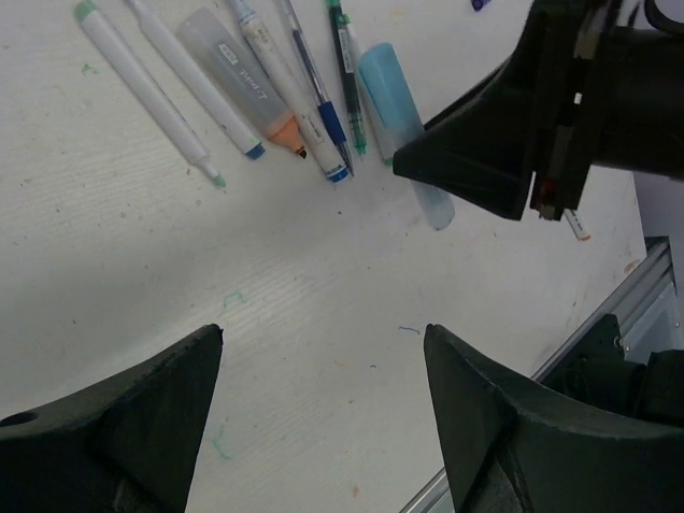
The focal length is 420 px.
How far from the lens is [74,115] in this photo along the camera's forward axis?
0.707ft

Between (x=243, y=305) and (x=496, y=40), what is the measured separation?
1.132 ft

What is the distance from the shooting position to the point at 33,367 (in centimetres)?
20.8

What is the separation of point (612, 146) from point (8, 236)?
0.272m

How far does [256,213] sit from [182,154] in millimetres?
56

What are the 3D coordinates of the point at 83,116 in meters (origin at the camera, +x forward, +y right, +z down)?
(0.218, -0.134, -0.072)

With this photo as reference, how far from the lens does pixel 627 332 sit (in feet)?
1.791

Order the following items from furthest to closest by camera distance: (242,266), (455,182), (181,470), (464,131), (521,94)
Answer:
(242,266)
(455,182)
(464,131)
(521,94)
(181,470)

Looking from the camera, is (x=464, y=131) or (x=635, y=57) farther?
(x=464, y=131)

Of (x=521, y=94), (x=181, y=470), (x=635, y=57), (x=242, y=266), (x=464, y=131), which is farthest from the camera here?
(x=242, y=266)

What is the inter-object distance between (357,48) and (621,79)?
19.7 cm

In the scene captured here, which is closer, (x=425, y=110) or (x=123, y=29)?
(x=123, y=29)

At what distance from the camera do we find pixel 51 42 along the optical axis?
0.210m

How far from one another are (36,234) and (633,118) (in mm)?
269

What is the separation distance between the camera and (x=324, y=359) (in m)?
0.300

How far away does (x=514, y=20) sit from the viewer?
414 mm

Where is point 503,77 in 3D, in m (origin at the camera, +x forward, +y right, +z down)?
(0.170, 0.066, -0.073)

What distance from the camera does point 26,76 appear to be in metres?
0.205

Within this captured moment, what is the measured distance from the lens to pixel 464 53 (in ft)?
1.227

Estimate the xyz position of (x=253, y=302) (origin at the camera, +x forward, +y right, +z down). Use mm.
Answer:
(270, -57, 30)

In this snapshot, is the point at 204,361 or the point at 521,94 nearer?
the point at 204,361

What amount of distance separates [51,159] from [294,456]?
0.232m

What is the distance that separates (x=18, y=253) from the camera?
0.204 m
